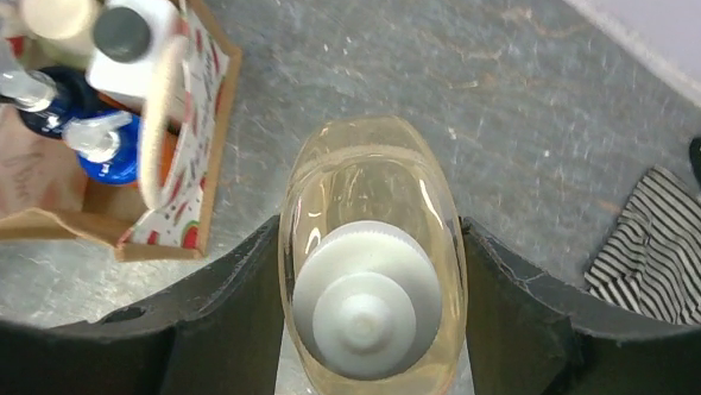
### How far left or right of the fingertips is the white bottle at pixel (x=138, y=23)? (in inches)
6.2 inches left

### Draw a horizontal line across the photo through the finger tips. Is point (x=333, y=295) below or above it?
below

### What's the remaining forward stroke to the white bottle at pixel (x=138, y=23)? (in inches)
about 7.6 inches

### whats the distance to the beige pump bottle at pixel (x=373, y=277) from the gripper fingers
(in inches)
about 1.9 inches

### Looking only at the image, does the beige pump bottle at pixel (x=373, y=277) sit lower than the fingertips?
yes

